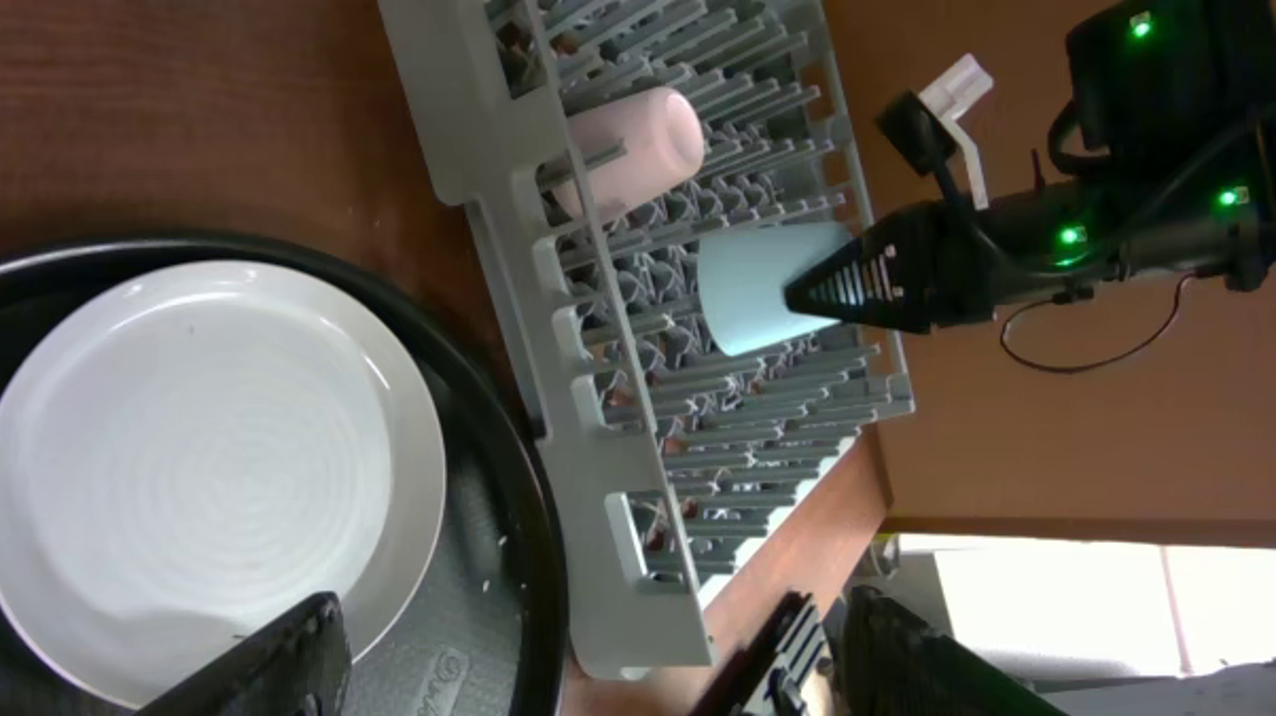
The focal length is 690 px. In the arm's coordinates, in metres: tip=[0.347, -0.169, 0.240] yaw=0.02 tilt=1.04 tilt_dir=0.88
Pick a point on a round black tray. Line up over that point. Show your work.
Round black tray: pixel (463, 668)
Where the gripper would land: (101, 575)
Error right in the image ≈ 0.178 m
Error up in the image ≈ -0.051 m
Image right, in the arm's axes = (cos(yaw), sin(yaw)) = (cos(0.02), sin(0.02)) = (1.000, 0.020)
Image up, in the arm's axes = (-sin(yaw), cos(yaw)) = (-0.020, 1.000)
Move = error right × image right + error up × image up = 0.178 × (1.000, 0.020) + (-0.051) × (-0.020, 1.000) = (0.179, -0.047) m
New position = tip + move = (0.347, -0.169) + (0.179, -0.047) = (0.526, -0.216) m
Distance to move = √(0.179² + (-0.047)²) = 0.185 m
Lined up before the move (within 0.02 m)? 0.185 ≥ 0.02, so no
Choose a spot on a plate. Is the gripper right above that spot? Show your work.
Plate: pixel (213, 469)
Where the gripper would land: (101, 575)
Error right in the image ≈ 0.034 m
Error up in the image ≈ 0.044 m
Image right, in the arm's axes = (cos(yaw), sin(yaw)) = (cos(0.02), sin(0.02)) = (1.000, 0.020)
Image up, in the arm's axes = (-sin(yaw), cos(yaw)) = (-0.020, 1.000)
Move = error right × image right + error up × image up = 0.034 × (1.000, 0.020) + 0.044 × (-0.020, 1.000) = (0.033, 0.045) m
New position = tip + move = (0.347, -0.169) + (0.033, 0.045) = (0.380, -0.124) m
Distance to move = √(0.033² + 0.045²) = 0.056 m
Lined up (within 0.02 m)? 0.056 ≥ 0.02, so no
